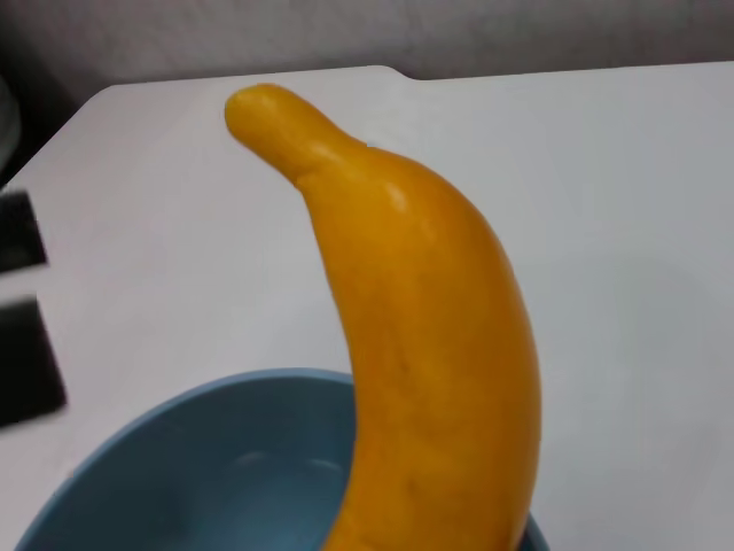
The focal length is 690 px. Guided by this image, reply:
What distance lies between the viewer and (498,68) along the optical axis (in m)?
0.533

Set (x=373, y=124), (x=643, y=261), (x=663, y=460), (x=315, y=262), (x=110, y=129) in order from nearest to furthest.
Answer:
1. (x=663, y=460)
2. (x=643, y=261)
3. (x=315, y=262)
4. (x=373, y=124)
5. (x=110, y=129)

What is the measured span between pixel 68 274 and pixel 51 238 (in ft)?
0.238

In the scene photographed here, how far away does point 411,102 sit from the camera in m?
0.518

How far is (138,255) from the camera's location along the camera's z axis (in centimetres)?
52.3

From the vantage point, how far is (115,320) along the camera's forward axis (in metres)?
0.477

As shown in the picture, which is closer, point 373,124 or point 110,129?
point 373,124

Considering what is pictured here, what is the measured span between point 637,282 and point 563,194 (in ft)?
0.260

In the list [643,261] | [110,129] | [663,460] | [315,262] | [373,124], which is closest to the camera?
[663,460]

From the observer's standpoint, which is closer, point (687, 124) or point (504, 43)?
point (687, 124)

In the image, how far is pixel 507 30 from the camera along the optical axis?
500 mm

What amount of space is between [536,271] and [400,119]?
0.198 metres

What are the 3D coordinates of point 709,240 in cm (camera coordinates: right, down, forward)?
(15.7, -1.7, 32.8)

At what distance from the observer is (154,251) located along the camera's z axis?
518mm

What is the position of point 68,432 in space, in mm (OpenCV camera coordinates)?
(-182, 92, 417)

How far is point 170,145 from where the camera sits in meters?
0.631

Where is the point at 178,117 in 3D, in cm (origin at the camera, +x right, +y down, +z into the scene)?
(-18.6, -15.1, 66.2)

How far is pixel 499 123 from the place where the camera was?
45.6 cm

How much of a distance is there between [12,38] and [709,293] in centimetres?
75.6

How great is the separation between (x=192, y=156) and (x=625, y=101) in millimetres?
355

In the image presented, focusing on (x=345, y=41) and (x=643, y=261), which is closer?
(x=643, y=261)

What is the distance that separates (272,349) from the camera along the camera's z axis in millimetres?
396

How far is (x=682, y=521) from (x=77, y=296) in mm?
429
